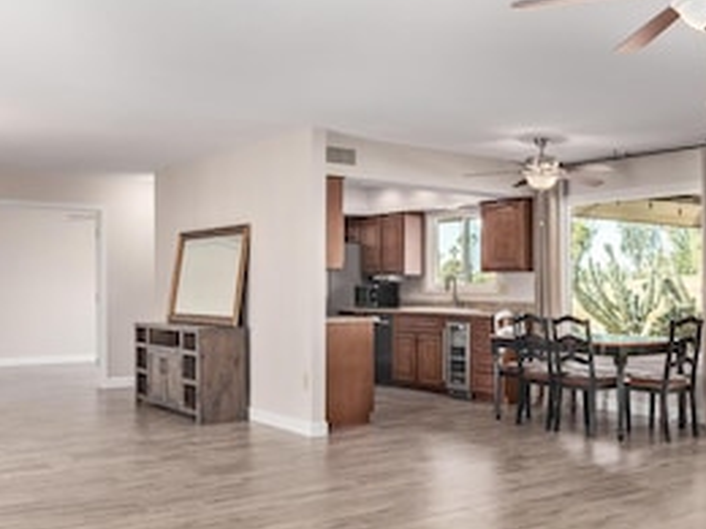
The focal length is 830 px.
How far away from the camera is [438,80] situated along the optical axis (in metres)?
5.00

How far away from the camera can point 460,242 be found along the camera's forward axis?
9931 mm

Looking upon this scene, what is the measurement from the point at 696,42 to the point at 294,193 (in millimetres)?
3530

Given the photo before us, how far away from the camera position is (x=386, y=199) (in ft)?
34.1

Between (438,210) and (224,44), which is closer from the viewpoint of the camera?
(224,44)

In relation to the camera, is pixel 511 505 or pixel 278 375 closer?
pixel 511 505

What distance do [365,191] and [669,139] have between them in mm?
4498

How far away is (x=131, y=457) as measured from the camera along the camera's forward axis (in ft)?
19.5

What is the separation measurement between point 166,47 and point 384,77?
4.09ft

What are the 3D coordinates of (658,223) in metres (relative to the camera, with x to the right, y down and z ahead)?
(3.00, -0.40, 7.87)

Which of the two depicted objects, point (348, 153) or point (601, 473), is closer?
point (601, 473)

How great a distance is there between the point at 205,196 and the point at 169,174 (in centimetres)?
97

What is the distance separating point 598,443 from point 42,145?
5.40m

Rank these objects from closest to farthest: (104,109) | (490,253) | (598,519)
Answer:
(598,519), (104,109), (490,253)

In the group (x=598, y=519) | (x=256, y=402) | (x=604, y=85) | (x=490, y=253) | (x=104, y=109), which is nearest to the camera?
(x=598, y=519)

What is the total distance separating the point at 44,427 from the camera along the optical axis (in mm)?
7275

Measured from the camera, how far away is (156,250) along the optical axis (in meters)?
9.62

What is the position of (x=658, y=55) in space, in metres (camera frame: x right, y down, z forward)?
(1.65, -1.12, 4.35)

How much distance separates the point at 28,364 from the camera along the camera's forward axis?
12.3 metres

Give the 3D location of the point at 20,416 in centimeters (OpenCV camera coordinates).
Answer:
(-293, 137, 788)

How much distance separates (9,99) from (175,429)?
111 inches

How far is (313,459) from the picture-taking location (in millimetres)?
5693

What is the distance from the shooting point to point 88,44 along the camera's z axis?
14.7 ft
